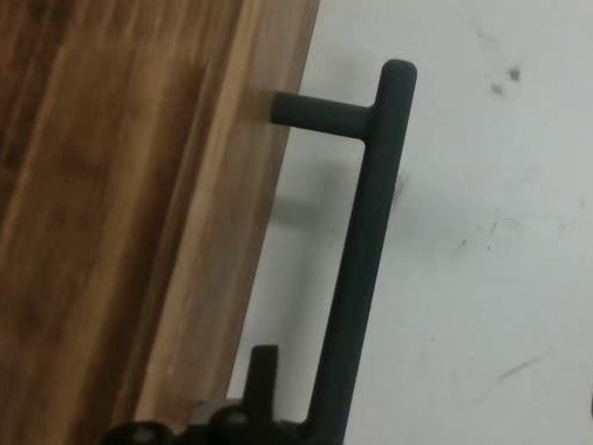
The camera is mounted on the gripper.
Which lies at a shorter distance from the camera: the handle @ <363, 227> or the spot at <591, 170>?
handle @ <363, 227>
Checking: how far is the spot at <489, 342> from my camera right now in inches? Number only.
12.7
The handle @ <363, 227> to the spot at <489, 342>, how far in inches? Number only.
4.0
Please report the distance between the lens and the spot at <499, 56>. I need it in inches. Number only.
14.0
